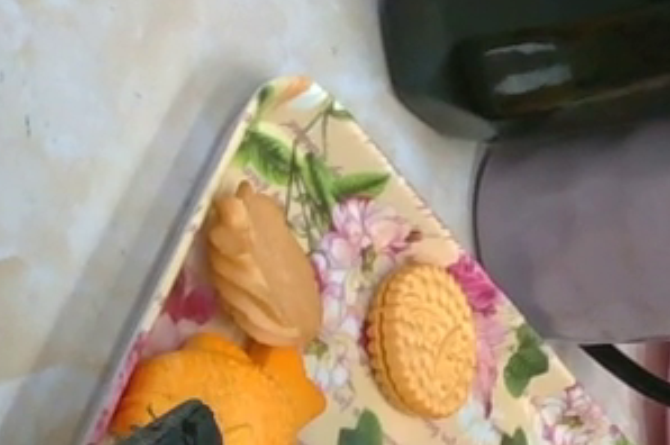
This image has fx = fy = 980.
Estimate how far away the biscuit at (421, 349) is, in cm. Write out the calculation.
Actual span: about 4.7 cm
Edges: (421, 264), (421, 416)
Span in pixels = 416 - 264 = 152 px
Distance = focal length * actual span / span in pixels = 980 * 4.7 / 152 = 30.3 cm
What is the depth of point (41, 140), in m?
0.209
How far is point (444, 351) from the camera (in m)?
0.304
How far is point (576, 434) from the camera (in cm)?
39.4
